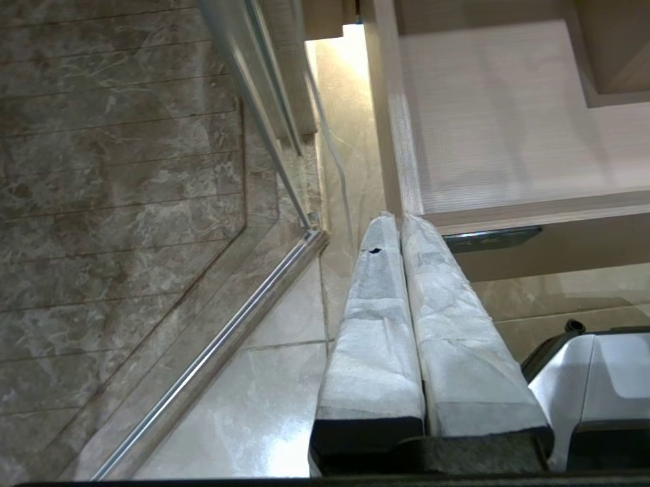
### If I'm looking through this camera, how far away is the surface at (555, 388) in millimetres? No need to be exact.
423 millimeters

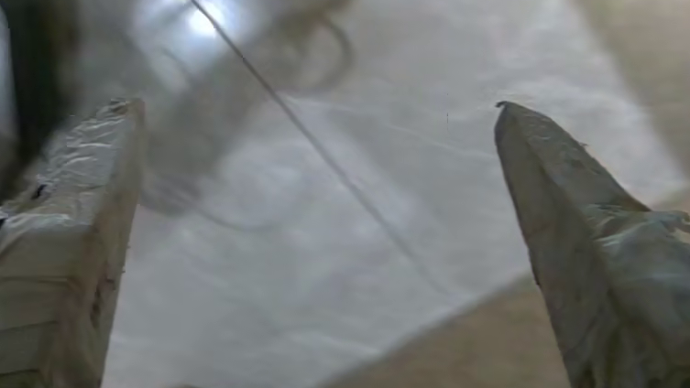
### If I'm looking through this camera, how far away is the surface at (237, 124) in millimetres? No need to be exact.
685 millimeters

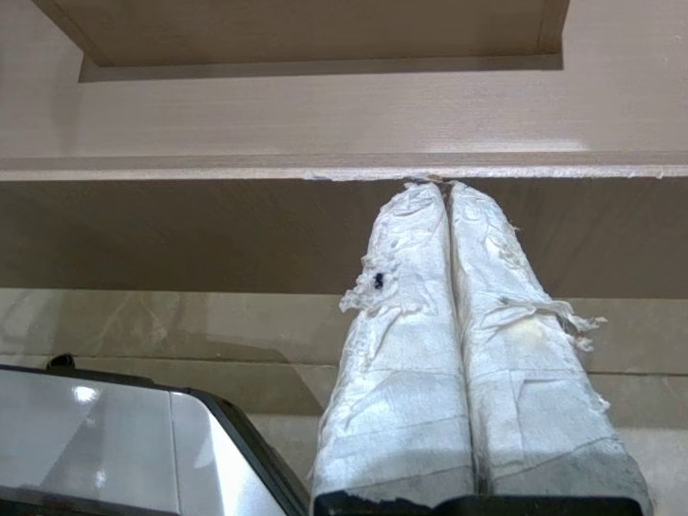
### If I'm looking through this camera, how far away is the surface at (242, 141) in millimetres? No need to be exact.
507 millimeters

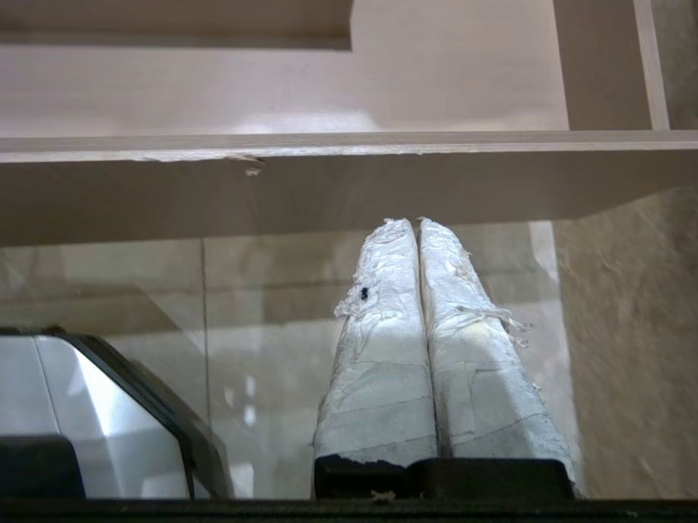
### If I'm looking through this camera, how far away is the surface at (409, 177) in millimetres? No need to be exact.
300 millimeters

